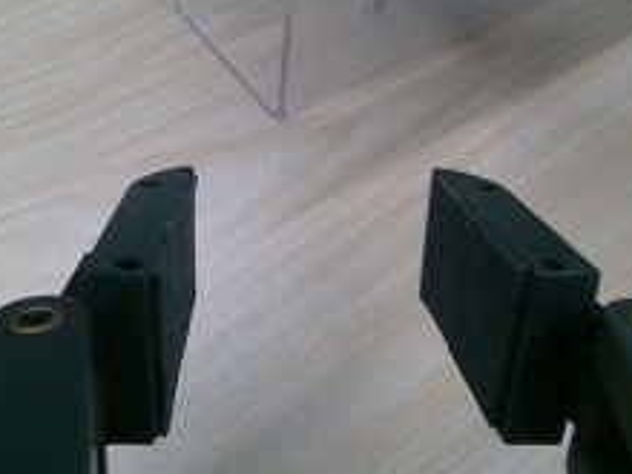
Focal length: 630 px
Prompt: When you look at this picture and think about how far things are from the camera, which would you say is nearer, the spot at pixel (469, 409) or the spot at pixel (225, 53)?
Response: the spot at pixel (469, 409)

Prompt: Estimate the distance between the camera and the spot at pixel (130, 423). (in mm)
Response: about 83 millimeters

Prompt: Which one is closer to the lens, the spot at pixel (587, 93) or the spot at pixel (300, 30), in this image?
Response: the spot at pixel (300, 30)

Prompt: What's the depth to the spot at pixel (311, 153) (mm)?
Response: about 183 millimeters

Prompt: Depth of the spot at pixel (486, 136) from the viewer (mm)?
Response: about 194 millimeters

